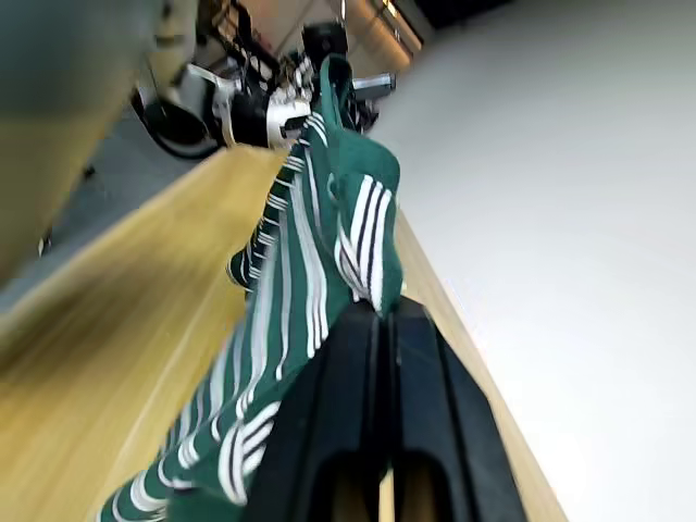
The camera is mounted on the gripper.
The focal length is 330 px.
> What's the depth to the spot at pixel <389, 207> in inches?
4.2 inches
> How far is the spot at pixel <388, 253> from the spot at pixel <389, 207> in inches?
0.7 inches
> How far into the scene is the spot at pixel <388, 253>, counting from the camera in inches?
3.8 inches
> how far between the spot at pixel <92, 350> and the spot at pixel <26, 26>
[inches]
11.2 inches
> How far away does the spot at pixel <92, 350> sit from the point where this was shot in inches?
13.1 inches
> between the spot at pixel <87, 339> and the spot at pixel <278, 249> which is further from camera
the spot at pixel <87, 339>
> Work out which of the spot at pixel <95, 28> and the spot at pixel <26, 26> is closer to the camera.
the spot at pixel <26, 26>
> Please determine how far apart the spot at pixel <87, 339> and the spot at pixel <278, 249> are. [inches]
11.5 inches
